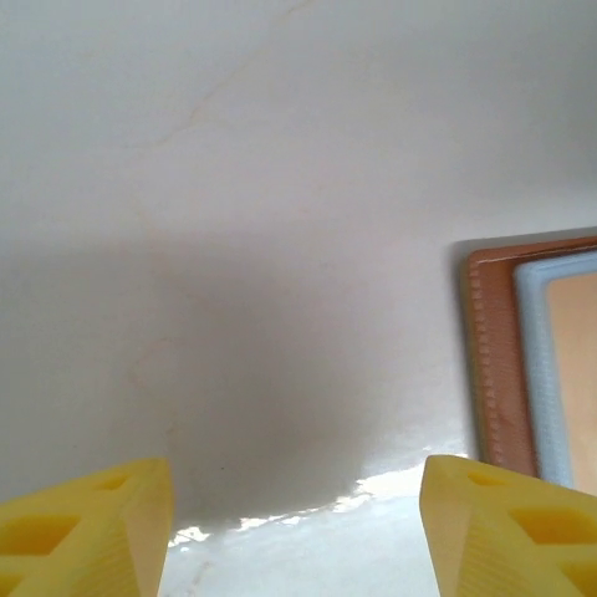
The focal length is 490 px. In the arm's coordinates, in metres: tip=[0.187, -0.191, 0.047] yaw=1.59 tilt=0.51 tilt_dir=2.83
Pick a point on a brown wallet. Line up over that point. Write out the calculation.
Brown wallet: at (485, 280)
Where the gripper would land: (273, 434)
Gap right in the image ≈ 0.057 m
Gap up in the image ≈ 0.040 m
Image right, in the arm's axes = (cos(yaw), sin(yaw)) = (cos(1.59), sin(1.59)) = (-0.019, 1.000)
Image up, in the arm's axes = (-sin(yaw), cos(yaw)) = (-1.000, -0.019)
Move = gap right × image right + gap up × image up = 0.057 × (-0.019, 1.000) + 0.040 × (-1.000, -0.019) = (-0.041, 0.056) m
Goal = tip + move = (0.187, -0.191) + (-0.041, 0.056) = (0.146, -0.135) m
Distance to move = √((-0.041)² + 0.056²) = 0.069 m
Lined up already (within 0.02 m)? 0.069 ≥ 0.02, so no
